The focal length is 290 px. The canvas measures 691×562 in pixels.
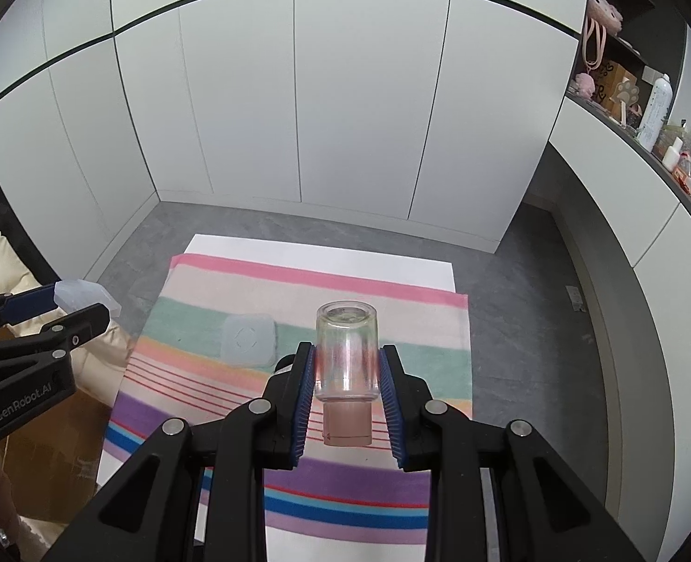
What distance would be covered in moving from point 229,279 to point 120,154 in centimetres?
117.6

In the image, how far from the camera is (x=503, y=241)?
4.186 feet

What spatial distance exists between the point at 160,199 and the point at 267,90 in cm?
97.7

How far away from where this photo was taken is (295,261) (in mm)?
530

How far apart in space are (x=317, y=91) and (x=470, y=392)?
38.24 inches

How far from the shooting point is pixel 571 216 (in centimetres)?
127.7

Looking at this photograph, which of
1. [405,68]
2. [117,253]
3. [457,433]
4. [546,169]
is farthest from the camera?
[546,169]

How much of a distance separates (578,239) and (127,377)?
1.896 m

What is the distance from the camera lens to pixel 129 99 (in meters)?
0.868

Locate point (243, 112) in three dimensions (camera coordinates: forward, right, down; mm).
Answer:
(922, -390, -650)

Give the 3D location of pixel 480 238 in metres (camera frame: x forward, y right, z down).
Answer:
(1.176, 0.600, -0.188)

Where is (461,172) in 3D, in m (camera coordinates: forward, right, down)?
(0.956, 0.432, -0.403)

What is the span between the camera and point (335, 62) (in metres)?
0.731

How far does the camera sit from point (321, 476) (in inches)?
12.23

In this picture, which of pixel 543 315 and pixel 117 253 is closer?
pixel 543 315

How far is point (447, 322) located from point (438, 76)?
76.2 centimetres

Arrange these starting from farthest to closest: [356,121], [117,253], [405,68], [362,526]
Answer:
[117,253] > [356,121] > [405,68] > [362,526]

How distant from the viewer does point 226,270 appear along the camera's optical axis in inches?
20.04

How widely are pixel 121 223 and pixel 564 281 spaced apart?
89.26 inches

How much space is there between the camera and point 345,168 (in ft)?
3.475

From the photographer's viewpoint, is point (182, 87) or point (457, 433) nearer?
point (457, 433)

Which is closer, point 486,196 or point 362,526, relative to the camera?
point 362,526

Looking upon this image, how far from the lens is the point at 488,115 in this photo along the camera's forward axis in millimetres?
757
